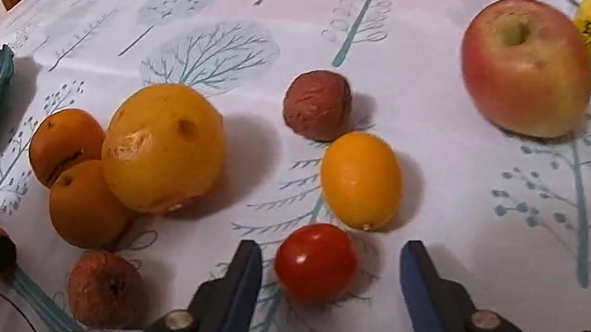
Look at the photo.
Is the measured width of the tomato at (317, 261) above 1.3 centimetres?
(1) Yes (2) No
(1)

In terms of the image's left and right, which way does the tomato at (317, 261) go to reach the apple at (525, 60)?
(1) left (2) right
(2)

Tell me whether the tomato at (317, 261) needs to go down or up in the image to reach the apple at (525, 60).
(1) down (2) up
(2)

